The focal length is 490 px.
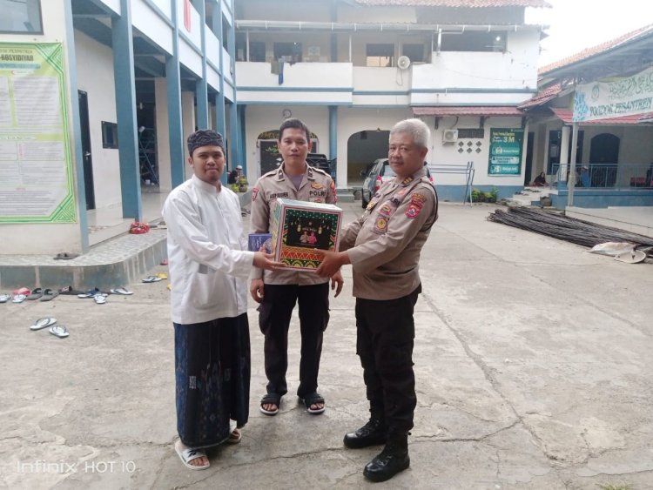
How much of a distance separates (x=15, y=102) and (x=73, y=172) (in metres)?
0.86

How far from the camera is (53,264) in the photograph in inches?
198

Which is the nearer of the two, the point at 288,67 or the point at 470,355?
the point at 470,355

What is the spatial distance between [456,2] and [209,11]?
27.6 feet

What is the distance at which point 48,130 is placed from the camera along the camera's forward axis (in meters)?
5.04

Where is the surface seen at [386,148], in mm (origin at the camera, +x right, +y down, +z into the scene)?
(2865, -4643, 23469)

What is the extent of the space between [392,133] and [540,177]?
19040 millimetres

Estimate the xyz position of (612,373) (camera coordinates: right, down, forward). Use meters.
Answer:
(1.98, 0.89, 3.39)

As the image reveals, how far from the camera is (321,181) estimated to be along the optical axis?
2834 millimetres

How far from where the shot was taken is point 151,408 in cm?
281

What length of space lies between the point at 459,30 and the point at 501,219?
8.13 m

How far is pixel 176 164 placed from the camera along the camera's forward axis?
1029cm

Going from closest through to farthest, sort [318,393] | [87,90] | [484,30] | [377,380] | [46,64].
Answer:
[377,380] < [318,393] < [46,64] < [87,90] < [484,30]

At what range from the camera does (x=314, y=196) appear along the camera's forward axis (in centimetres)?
277

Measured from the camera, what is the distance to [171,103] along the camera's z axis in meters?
9.58

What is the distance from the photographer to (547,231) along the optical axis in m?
9.58

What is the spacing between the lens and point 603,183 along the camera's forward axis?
47.2ft

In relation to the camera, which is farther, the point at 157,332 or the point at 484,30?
the point at 484,30

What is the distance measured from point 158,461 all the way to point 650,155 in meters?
20.6

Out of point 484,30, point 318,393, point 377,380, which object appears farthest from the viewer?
point 484,30

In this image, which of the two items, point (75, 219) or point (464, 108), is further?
point (464, 108)

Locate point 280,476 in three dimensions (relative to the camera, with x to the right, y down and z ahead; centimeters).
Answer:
(-21, 106, 224)

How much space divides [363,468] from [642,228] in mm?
8860
